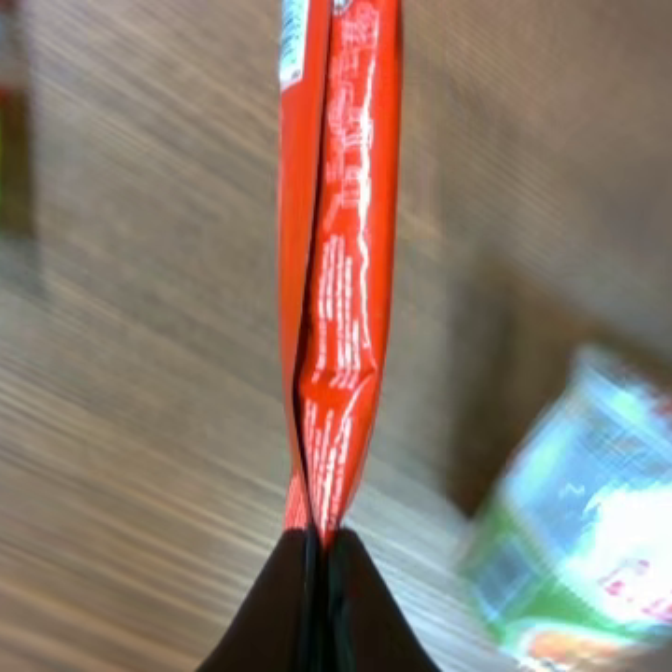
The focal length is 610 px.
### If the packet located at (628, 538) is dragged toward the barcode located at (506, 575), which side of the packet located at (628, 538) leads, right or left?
left

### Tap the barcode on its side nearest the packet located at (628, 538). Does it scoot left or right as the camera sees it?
left

